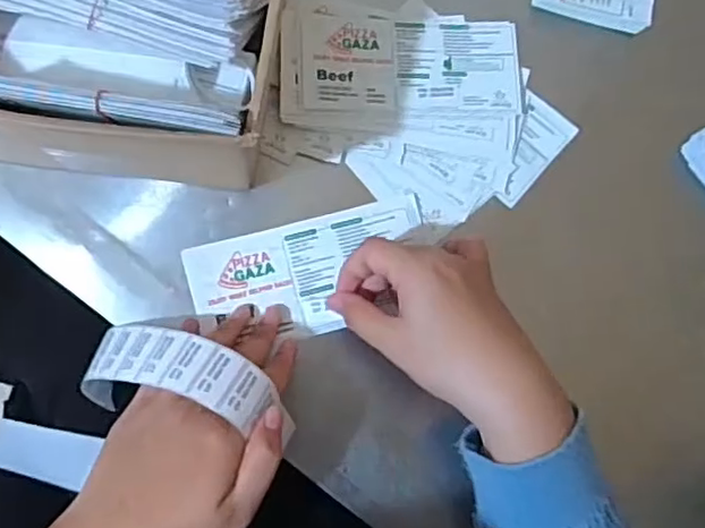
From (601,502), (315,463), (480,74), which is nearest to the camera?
(601,502)

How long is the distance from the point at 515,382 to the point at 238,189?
0.21 metres

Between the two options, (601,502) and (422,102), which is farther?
(422,102)

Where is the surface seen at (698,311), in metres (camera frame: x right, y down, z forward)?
(0.243, 0.033, 0.471)

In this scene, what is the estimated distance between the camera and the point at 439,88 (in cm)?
45.1

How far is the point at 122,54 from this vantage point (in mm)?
367

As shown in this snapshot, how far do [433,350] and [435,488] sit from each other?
0.371 ft

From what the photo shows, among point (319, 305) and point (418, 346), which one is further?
point (319, 305)

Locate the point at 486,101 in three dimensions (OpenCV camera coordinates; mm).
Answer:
(90, -110, 453)

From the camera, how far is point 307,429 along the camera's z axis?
418mm

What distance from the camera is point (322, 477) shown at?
0.41 meters

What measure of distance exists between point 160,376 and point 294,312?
9.6cm

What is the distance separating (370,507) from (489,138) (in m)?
0.25

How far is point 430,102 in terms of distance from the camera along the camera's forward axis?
1.475 ft

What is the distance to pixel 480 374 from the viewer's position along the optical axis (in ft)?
1.12

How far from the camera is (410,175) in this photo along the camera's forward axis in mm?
446

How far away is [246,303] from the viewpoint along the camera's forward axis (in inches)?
16.51

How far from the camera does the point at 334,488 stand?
0.41 meters

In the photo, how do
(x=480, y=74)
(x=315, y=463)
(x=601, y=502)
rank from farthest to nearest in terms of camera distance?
1. (x=480, y=74)
2. (x=315, y=463)
3. (x=601, y=502)

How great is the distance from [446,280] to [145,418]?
175 mm

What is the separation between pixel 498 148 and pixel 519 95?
4.0 cm

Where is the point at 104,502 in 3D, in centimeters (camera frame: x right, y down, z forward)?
(-12.1, 11.6, 32.9)

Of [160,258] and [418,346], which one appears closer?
[418,346]
